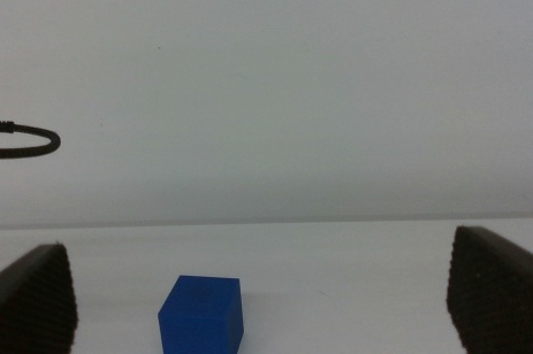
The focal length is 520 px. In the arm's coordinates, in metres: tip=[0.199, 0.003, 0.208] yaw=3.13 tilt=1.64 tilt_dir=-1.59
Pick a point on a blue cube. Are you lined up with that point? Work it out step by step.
Blue cube: pixel (202, 312)
Going straight down, the gripper lands: below the image
Gap right in the image ≈ -0.042 m
Gap up in the image ≈ 0.227 m
Image right, in the arm's axes = (cos(yaw), sin(yaw)) = (cos(3.13), sin(3.13)) = (-1.000, 0.012)
Image up, in the arm's axes = (-sin(yaw), cos(yaw)) = (-0.012, -1.000)
Move = gap right * image right + gap up * image up = -0.042 * (-1.000, 0.012) + 0.227 * (-0.012, -1.000) = (0.039, -0.228) m
Target = tip + move = (0.199, 0.003) + (0.039, -0.228) = (0.238, -0.225) m
Distance to move = sqrt(0.039^2 + (-0.228)^2) = 0.231 m
Lined up (within 0.02 m)? 0.231 >= 0.02, so no
